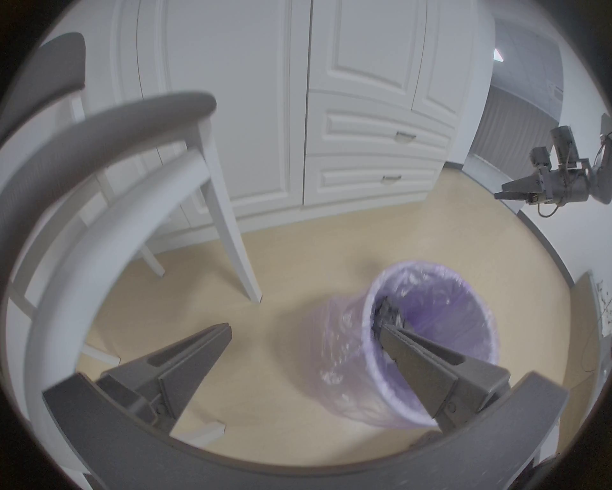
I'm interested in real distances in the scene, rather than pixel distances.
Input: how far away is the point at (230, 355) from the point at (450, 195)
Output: 158.9 cm.
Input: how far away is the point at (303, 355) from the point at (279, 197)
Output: 47.1 cm.
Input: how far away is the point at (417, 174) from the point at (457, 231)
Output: 38.5 cm.
